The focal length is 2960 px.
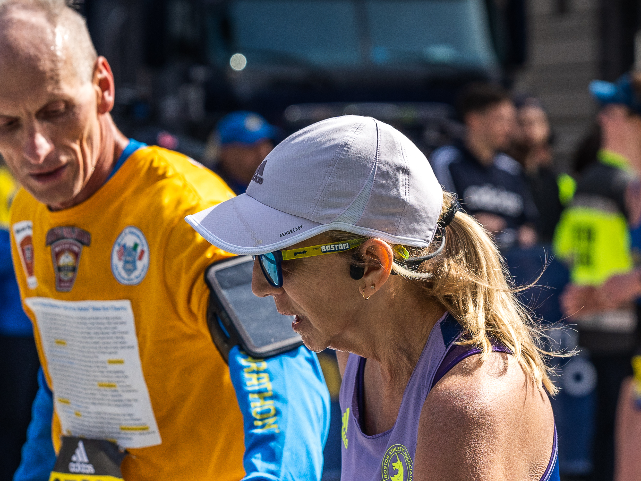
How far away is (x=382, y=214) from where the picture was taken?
4.39m

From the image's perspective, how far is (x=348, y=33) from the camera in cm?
2412

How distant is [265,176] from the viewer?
454 cm

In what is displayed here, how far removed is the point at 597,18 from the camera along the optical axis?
44.1 metres

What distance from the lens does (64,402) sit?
6.39m

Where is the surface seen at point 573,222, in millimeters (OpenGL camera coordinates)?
(1218, 88, -14276)

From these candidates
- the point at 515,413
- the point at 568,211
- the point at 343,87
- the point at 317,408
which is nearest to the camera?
the point at 515,413

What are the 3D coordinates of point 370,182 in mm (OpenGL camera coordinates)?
(74, 86, -4381)

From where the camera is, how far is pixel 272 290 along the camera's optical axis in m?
4.66

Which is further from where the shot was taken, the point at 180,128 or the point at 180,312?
the point at 180,128

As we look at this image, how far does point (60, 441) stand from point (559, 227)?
11.1 m

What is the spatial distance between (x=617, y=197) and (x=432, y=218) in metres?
9.61

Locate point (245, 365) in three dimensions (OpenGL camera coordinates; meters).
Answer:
(-0.14, -0.23, -5.52)

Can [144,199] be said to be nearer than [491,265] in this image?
No

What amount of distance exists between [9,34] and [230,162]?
10.3 metres

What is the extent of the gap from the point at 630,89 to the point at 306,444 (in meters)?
7.27

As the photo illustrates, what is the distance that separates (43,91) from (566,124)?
38906mm

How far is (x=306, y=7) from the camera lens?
2409 cm

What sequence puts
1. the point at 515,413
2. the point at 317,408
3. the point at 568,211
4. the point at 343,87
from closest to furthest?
1. the point at 515,413
2. the point at 317,408
3. the point at 568,211
4. the point at 343,87

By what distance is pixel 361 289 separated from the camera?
4491 mm

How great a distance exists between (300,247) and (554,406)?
39.7 ft

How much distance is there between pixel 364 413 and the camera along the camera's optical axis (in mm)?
4738

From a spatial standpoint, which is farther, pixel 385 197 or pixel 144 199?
pixel 144 199
